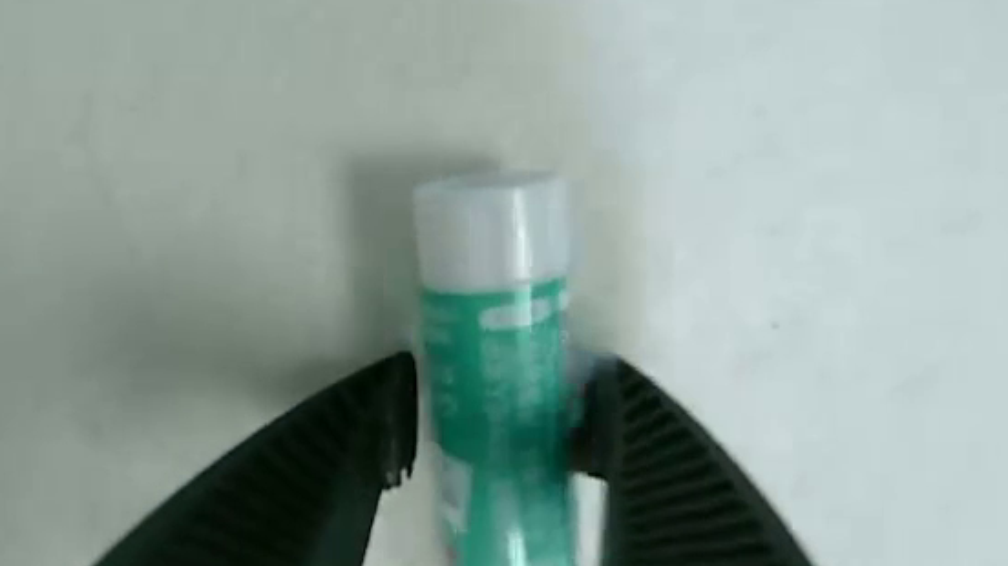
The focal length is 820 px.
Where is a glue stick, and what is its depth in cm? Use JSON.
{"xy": [492, 229], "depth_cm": 12.3}
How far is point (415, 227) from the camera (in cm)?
14.1
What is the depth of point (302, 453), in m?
0.106
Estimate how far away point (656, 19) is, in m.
0.135
